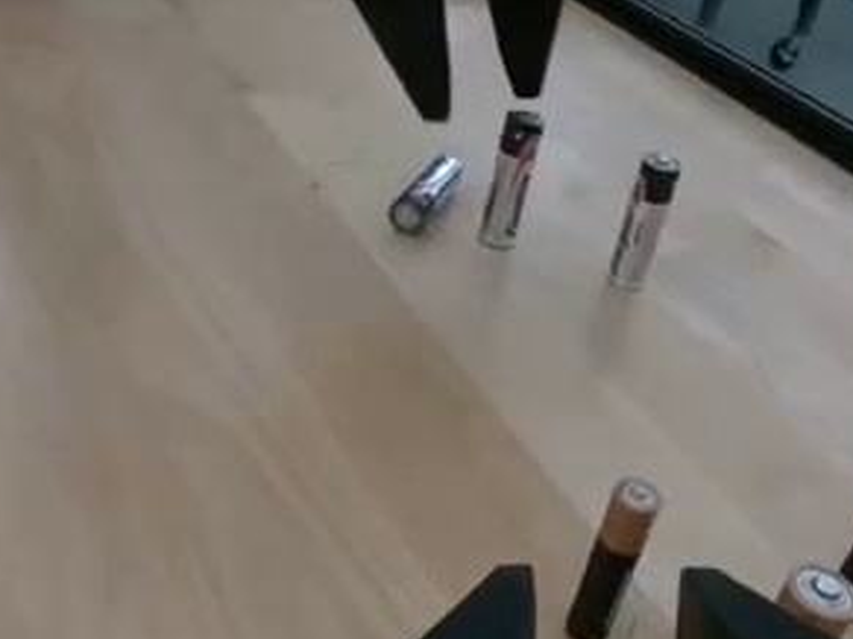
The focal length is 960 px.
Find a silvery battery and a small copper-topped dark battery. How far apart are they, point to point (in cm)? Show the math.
Silvery battery: pixel (649, 203), depth ≈ 32.4 cm
Small copper-topped dark battery: pixel (628, 514), depth ≈ 18.7 cm
Difference in the image plane ≈ 9.7 cm
Depth difference = 32.4 − 18.7 = 13.7 cm
Distance = √(difference in the image plane² + depth difference²) = √(9.7² + 13.7²) = 16.8 cm
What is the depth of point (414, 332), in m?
0.292
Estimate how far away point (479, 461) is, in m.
0.251
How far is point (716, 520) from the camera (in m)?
0.254
